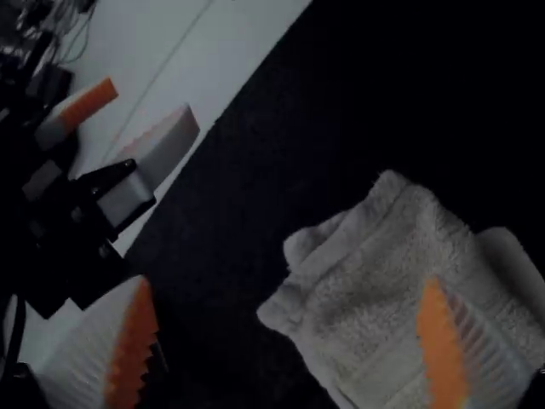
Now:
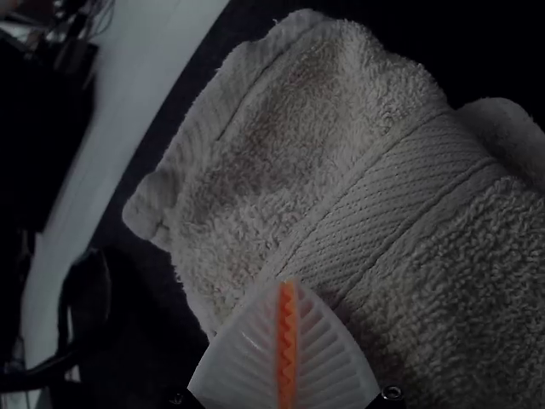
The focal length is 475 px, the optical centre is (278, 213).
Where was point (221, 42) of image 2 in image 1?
[249, 120]
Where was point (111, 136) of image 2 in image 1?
hidden
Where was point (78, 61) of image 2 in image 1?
[55, 89]
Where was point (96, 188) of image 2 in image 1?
hidden
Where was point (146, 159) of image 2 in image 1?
[173, 218]
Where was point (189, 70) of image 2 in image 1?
[213, 140]
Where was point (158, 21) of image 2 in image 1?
[152, 67]
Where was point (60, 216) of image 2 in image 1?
hidden
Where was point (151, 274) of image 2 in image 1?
[197, 325]
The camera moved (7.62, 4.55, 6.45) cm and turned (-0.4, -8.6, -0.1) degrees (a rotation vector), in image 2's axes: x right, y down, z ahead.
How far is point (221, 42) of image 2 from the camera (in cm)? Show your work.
Match in image 1: (249, 120)
Lens distortion: too large to triangulate
Depth ≈ 32.5 cm
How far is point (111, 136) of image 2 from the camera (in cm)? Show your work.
Match in image 1: hidden, so can't triangulate
Depth ≈ 54.5 cm
